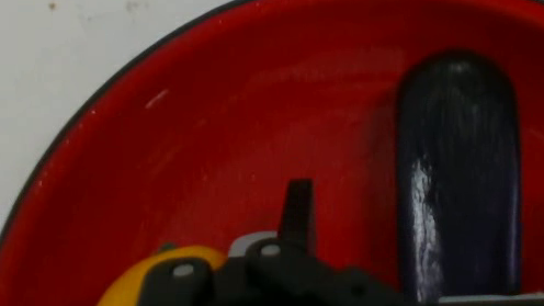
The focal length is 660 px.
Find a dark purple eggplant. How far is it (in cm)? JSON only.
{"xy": [457, 160], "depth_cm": 19.1}
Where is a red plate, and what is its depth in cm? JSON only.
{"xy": [221, 117], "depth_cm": 23.2}
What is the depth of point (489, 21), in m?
0.21
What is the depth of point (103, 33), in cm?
25.2
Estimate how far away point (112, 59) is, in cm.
24.8
